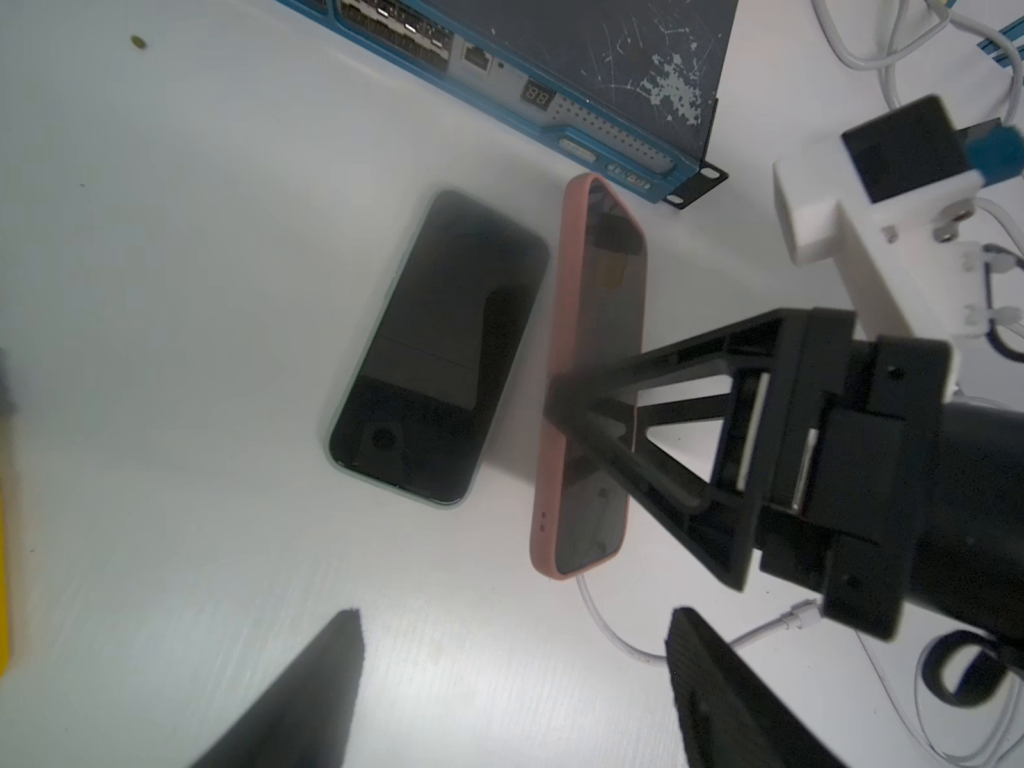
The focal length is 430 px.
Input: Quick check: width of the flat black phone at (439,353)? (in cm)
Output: The flat black phone at (439,353) is roughly 7.0 cm across.
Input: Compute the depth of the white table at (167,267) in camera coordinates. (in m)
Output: The distance from the camera to the white table at (167,267) is 0.193 m.
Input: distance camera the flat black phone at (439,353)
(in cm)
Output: The distance from the camera to the flat black phone at (439,353) is 21.7 cm.
